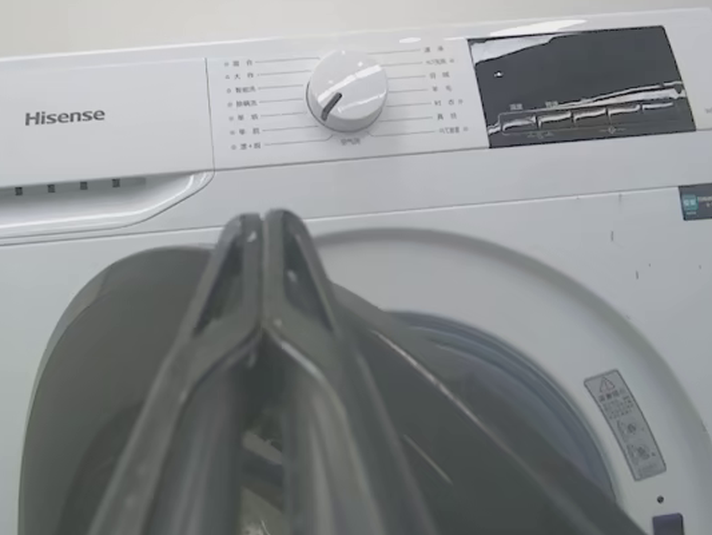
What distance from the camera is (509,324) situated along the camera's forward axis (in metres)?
0.49

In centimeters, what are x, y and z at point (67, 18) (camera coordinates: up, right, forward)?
(39.4, -45.7, 96.1)

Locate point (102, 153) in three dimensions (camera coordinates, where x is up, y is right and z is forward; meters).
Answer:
(0.078, -0.176, 0.434)

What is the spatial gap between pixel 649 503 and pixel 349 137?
1.122ft

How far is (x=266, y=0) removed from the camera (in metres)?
1.01

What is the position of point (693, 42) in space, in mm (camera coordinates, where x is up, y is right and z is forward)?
(169, 253, 503)

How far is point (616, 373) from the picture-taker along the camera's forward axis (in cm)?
50.9

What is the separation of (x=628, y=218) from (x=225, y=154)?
28.9cm

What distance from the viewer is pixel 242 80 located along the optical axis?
0.45m

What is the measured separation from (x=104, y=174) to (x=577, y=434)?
0.38 meters

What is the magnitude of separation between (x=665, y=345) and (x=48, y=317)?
1.405 ft

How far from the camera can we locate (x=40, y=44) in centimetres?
95.2

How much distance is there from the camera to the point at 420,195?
467 millimetres

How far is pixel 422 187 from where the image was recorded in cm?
46.7

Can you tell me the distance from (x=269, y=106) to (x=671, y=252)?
0.995 feet

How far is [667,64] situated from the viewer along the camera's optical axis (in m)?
0.50

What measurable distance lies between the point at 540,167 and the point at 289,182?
179 millimetres

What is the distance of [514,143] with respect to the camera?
477 mm
